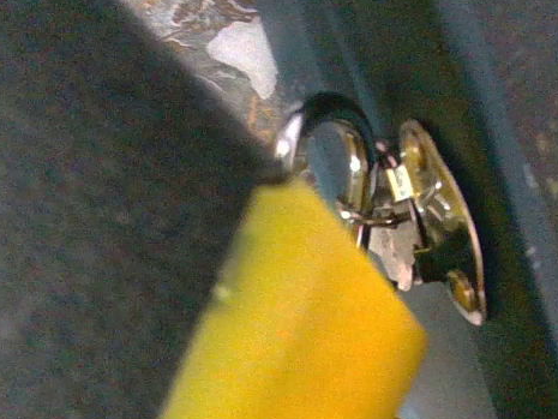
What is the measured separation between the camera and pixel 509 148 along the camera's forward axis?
2.07 inches

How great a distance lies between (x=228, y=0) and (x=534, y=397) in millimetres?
116

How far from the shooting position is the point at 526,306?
2.29 inches

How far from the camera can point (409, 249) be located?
0.07m

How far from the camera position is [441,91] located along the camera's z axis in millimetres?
58

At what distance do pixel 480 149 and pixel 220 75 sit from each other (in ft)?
0.29

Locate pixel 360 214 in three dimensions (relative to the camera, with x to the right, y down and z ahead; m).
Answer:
(0.013, 0.001, 0.073)

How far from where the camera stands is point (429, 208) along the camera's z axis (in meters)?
0.07

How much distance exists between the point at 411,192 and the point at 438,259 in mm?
11

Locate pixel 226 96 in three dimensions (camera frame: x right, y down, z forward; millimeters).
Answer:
(-14, -30, 129)

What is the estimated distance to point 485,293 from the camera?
2.53 inches

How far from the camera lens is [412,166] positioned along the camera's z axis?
65mm

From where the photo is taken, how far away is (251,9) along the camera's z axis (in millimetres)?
129

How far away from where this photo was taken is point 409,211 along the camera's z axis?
0.227 ft

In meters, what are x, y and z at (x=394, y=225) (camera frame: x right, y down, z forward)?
(0.018, 0.002, 0.072)
